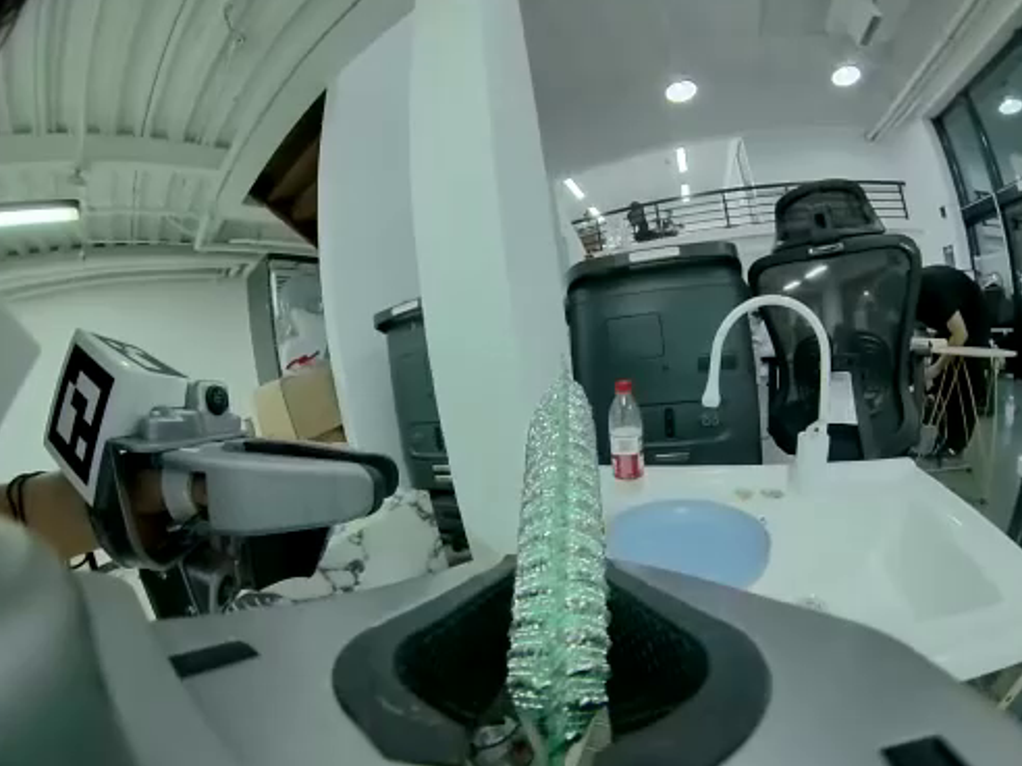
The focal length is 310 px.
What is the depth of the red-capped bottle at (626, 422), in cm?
60.8
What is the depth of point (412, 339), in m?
1.057
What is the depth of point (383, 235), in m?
1.222
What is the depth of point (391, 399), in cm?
127.2
